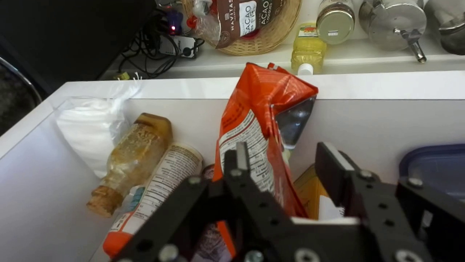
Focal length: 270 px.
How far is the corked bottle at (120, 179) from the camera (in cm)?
27.7
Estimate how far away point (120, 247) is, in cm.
25.1
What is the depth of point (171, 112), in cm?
30.2
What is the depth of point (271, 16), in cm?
60.6
